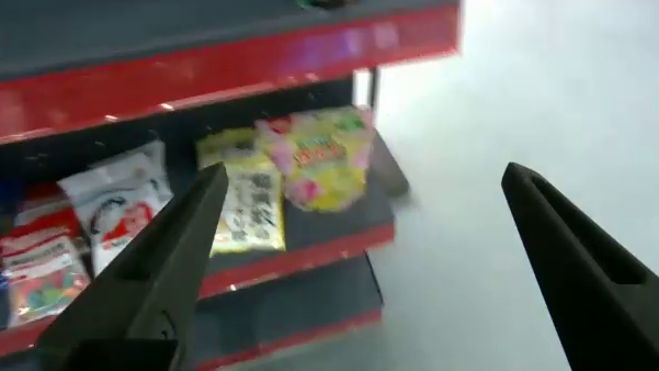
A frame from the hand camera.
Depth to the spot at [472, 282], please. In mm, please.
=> 1186
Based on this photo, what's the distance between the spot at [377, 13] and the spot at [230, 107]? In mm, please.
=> 498
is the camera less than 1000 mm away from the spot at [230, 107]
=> yep
